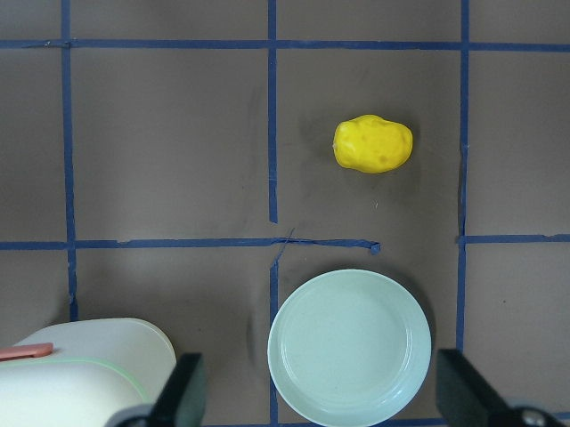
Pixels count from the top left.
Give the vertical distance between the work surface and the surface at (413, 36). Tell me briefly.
Its height is 0.0 centimetres.

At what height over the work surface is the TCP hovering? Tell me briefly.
The tips are 35.1 centimetres up.

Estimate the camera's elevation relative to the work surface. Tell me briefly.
It's 50.6 centimetres up.

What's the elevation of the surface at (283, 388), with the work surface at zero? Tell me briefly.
It's 2.0 centimetres up.

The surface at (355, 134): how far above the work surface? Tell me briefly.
It's 4.9 centimetres up.

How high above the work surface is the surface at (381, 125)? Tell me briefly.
It's 4.6 centimetres up.

